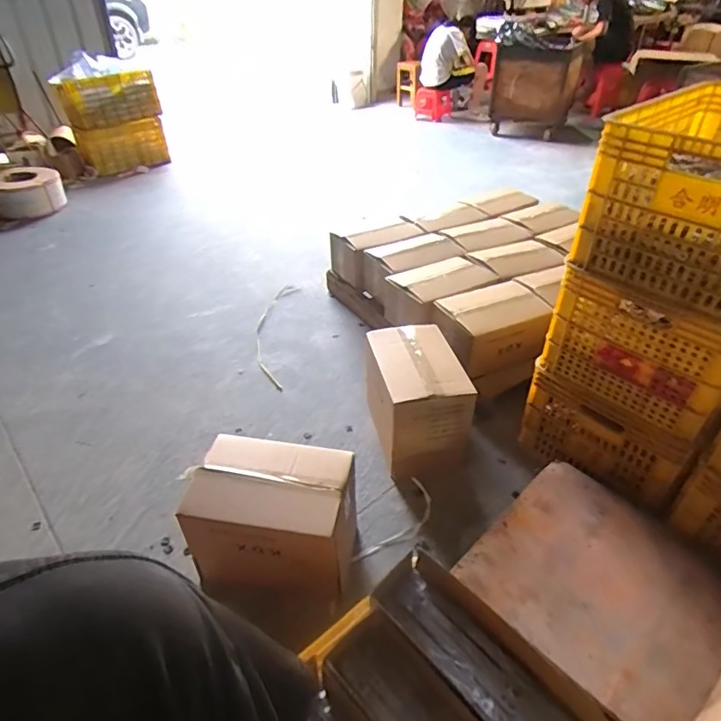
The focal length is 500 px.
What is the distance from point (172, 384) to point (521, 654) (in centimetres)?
141.2

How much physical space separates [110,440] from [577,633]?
131.3cm

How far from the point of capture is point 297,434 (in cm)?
150.5

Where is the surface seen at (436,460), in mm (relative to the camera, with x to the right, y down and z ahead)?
(212, 280, 1402)

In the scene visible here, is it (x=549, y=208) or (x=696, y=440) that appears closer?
(x=696, y=440)

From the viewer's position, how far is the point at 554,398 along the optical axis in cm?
135.1

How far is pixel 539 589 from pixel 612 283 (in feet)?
2.184

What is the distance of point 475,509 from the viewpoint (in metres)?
1.350

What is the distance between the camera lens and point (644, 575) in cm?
106.8

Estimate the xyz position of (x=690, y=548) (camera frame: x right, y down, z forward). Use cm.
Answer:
(76.0, 43.2, 115.4)

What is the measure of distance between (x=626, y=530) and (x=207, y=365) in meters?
1.393

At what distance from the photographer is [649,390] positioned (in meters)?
1.113

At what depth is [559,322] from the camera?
48.27 inches

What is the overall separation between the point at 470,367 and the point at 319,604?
0.805 metres

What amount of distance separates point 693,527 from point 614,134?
33.35 inches

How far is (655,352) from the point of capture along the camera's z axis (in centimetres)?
107.5

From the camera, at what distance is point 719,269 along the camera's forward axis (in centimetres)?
90.9

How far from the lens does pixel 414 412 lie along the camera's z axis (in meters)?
1.283

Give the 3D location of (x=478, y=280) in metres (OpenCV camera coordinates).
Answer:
(0.412, -0.280, 1.747)

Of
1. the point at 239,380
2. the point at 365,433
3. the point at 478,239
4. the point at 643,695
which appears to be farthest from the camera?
the point at 478,239

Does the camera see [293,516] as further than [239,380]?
No

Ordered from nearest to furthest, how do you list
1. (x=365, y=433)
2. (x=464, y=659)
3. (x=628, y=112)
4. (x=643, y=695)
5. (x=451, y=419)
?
(x=464, y=659), (x=643, y=695), (x=628, y=112), (x=451, y=419), (x=365, y=433)

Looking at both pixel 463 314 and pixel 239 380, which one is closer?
pixel 463 314
